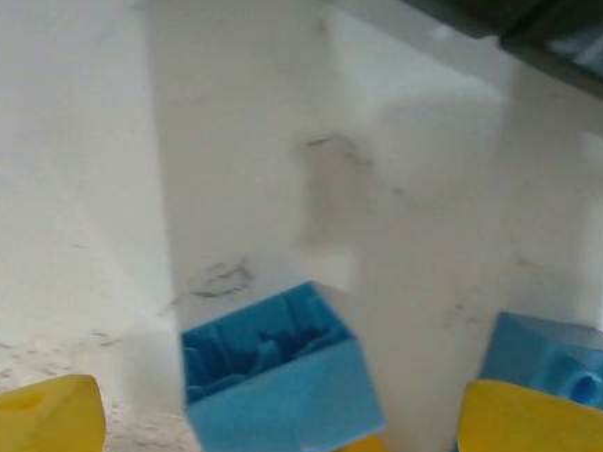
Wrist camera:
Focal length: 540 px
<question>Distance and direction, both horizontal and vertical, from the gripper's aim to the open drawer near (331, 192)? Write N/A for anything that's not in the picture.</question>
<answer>N/A</answer>
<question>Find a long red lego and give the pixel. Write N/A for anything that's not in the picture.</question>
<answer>N/A</answer>
